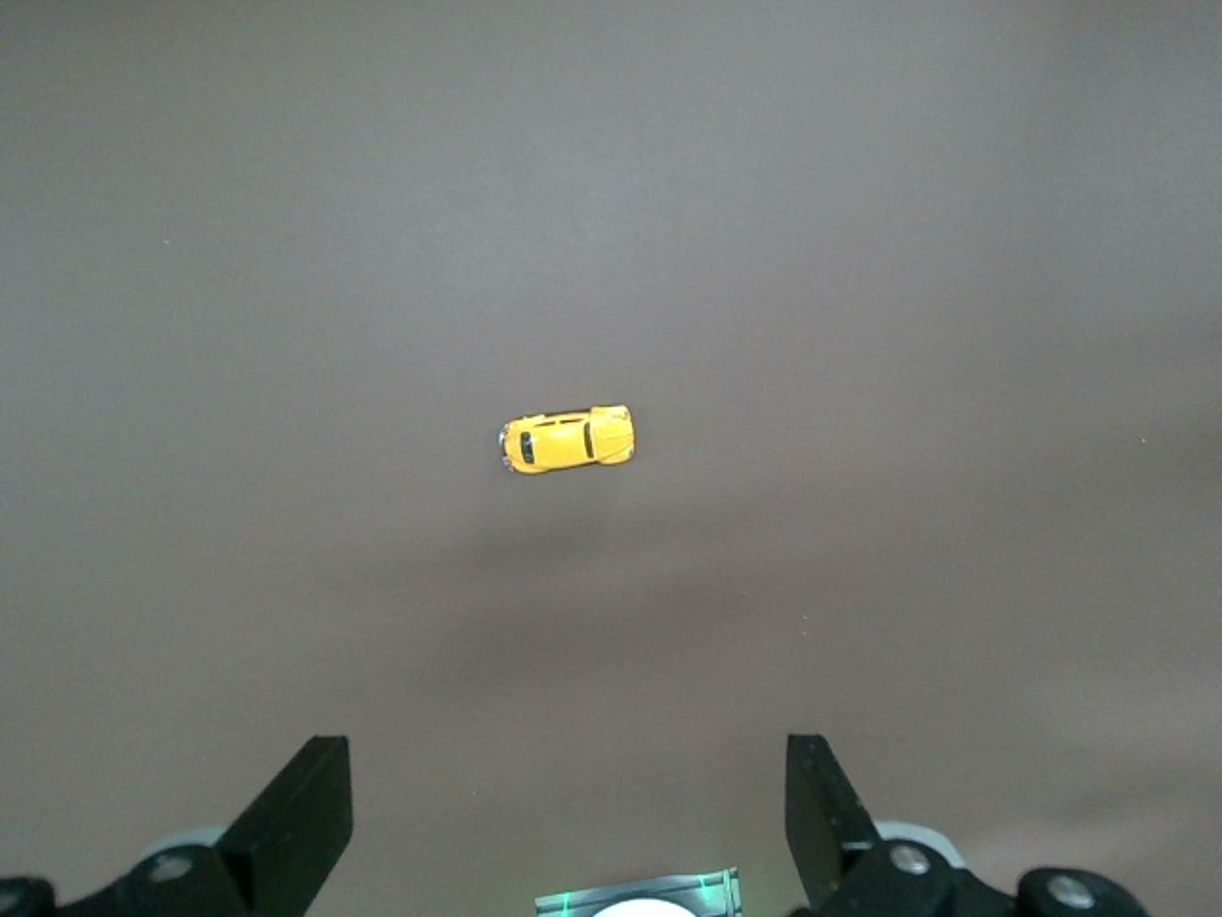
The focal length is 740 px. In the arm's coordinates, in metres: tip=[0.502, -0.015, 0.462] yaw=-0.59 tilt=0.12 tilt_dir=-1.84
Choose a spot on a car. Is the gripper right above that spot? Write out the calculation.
Car: pixel (568, 440)
Spot straight below the gripper: (582, 432)
Offset right in the image ≈ -0.011 m
Offset up in the image ≈ -0.006 m
Image right, in the arm's axes = (cos(yaw), sin(yaw)) = (cos(-0.59), sin(-0.59)) = (0.831, -0.556)
Image up, in the arm's axes = (-sin(yaw), cos(yaw)) = (0.556, 0.831)
Move = offset right × image right + offset up × image up = -0.011 × (0.831, -0.556) + (-0.006) × (0.556, 0.831) = (-0.012, 0.001) m
Target = tip + move = (0.502, -0.015) + (-0.012, 0.001) = (0.490, -0.014) m
Length of the move = √((-0.012)² + 0.001²) = 0.012 m
Lined up (within 0.02 m)? 0.012 < 0.02, so yes
